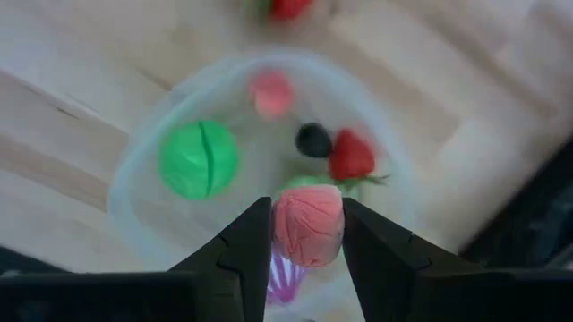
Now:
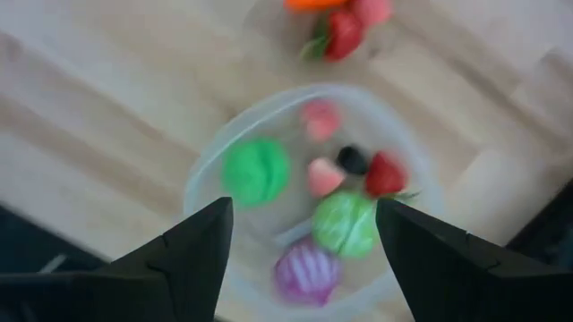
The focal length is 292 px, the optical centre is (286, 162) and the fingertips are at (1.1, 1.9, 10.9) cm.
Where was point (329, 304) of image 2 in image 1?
[298, 298]
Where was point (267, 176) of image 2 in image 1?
[206, 166]
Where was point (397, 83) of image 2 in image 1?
[363, 46]
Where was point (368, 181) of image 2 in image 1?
[331, 164]
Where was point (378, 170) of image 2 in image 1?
[342, 151]
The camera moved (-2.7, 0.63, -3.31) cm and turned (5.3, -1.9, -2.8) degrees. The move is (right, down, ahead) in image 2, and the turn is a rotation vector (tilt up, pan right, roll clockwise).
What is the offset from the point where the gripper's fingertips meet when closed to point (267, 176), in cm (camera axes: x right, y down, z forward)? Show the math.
Same point in image 1: (206, 166)
Lens distortion: small
Without the rotation = (206, 166) rotated by (-5.3, 1.9, 2.8) degrees = (215, 189)
Shift in x = 215 - 267 = -52 px
Pixels from centre = 215 - 286 = -71 px
Depth = (focal length * move right - pixels from centre * move ahead) / shift = (292 * (-2.7) - (-71) * (-3.31)) / (-52) = (-788.4 - 235.01) / (-52) = -1023.41 / (-52) = 19.7 cm
Right of the camera = (x - centre x) * depth / focal length = (267 - 286) * 19.7 / 292 = -1.3 cm
Down from the camera = (y - centre y) * depth / focal length = (176 - 162) * 19.7 / 292 = 0.9 cm
Offset = (right, down, depth) - fingertips = (-1.3, 0.9, 19.7) - (1.1, 1.9, 10.9) = (-2.4, -1.0, 8.8) cm
If I closed now, would that point be between the fingertips? no
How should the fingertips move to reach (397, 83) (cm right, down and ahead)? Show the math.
Same point in image 1: (363, 46)
Lens distortion: small
Without the rotation = (363, 46) rotated by (-5.3, 1.9, 2.8) degrees = (376, 79)
Shift in x = 376 - 397 = -21 px
Pixels from centre = 376 - 286 = 90 px
Depth = (focal length * move right - pixels from centre * move ahead) / shift = (292 * (-2.7) - 90 * (-3.31)) / (-21) = (-788.4 - (-297.9)) / (-21) = -490.5 / (-21) = 23.4 cm
Right of the camera = (x - centre x) * depth / focal length = (397 - 286) * 23.4 / 292 = 8.9 cm
Down from the camera = (y - centre y) * depth / focal length = (83 - 162) * 23.4 / 292 = -6.3 cm
Offset = (right, down, depth) - fingertips = (8.9, -6.3, 23.4) - (1.1, 1.9, 10.9) = (7.8, -8.2, 12.5) cm
If I closed now, would that point be between the fingertips? no
